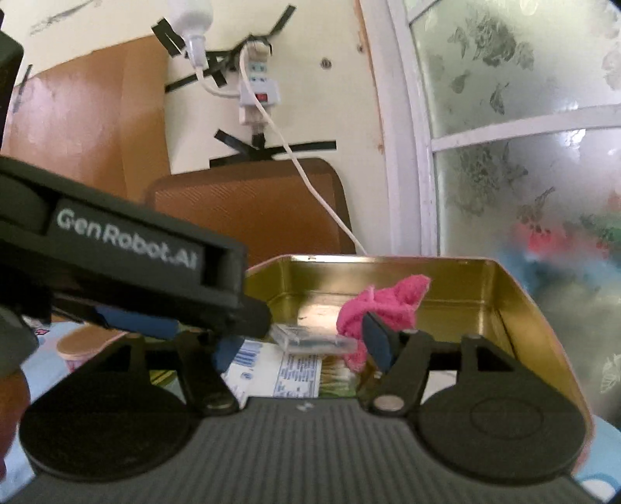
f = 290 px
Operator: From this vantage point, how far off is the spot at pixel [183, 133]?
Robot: Seen from the camera, the spot at pixel [183, 133] lies at a depth of 17.9 in.
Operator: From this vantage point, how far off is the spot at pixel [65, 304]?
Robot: Seen from the camera, the spot at pixel [65, 304] lies at a depth of 4.2 in.
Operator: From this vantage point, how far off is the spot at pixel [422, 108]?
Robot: Seen from the camera, the spot at pixel [422, 108] lies at a depth of 17.9 in.
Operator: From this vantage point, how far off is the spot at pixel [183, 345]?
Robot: Seen from the camera, the spot at pixel [183, 345] lies at a depth of 3.2 in.
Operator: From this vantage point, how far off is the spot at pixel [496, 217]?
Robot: Seen from the camera, the spot at pixel [496, 217] lies at a depth of 13.6 in.
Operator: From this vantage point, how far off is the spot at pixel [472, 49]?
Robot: Seen from the camera, the spot at pixel [472, 49] lies at a depth of 11.7 in.
